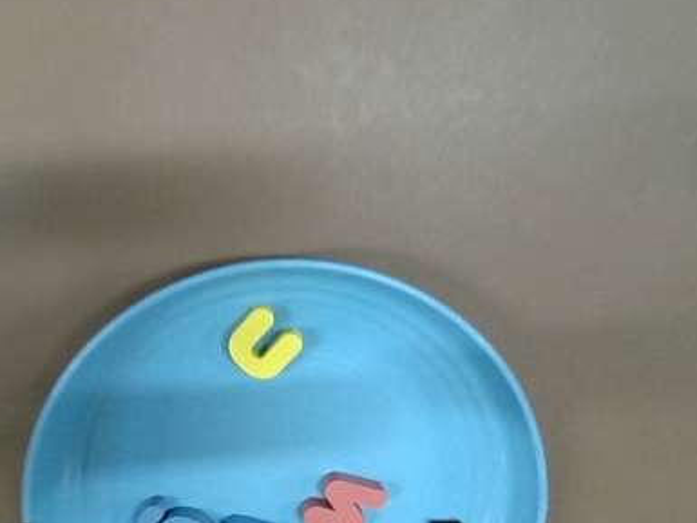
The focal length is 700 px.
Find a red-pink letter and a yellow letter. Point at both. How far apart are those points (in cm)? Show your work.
Red-pink letter: pixel (343, 511), depth ≈ 27.6 cm
Yellow letter: pixel (245, 348), depth ≈ 26.0 cm
Offset across the image ≈ 7.6 cm
Depth offset = 27.6 − 26.0 = 1.6 cm
Total distance = √(offset across the image² + depth offset²) = √(7.6² + 1.6²) = 7.8 cm
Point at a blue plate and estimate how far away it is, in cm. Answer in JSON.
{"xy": [439, 386], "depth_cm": 26.7}
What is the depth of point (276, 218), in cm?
26.5
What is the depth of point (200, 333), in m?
0.260
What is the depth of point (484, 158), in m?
0.263
